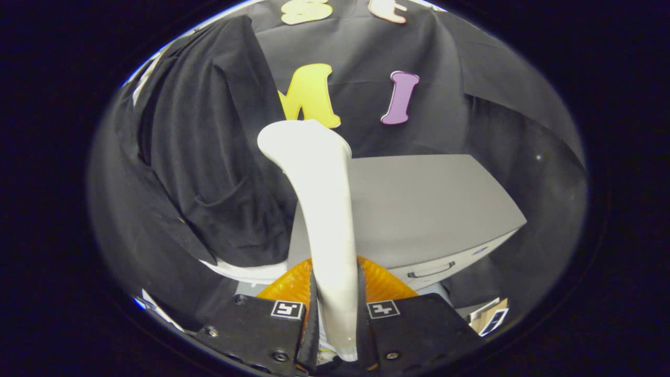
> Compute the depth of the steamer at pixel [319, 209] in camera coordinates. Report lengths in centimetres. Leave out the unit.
11.8
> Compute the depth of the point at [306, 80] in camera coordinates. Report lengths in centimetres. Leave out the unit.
43.3
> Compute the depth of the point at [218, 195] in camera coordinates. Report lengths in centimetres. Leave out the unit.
22.0
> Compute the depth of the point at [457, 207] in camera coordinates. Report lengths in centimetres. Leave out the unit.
29.7
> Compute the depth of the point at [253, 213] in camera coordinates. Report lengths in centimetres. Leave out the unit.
26.3
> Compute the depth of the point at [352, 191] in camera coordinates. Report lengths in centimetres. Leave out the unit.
35.7
